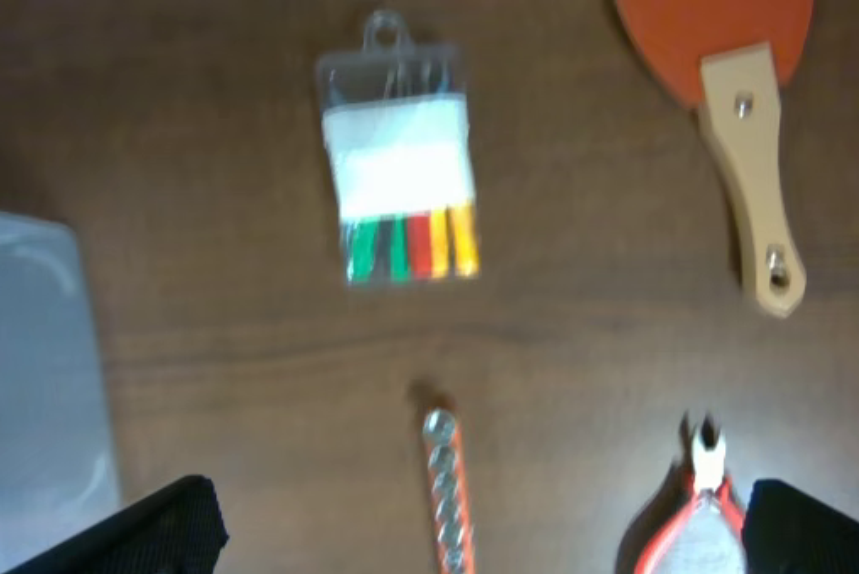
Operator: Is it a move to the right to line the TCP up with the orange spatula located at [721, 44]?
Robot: Yes.
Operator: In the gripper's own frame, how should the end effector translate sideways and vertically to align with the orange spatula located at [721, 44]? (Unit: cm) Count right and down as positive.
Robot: [11.9, -7.5]
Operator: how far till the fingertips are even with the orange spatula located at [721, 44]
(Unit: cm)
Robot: 22.7
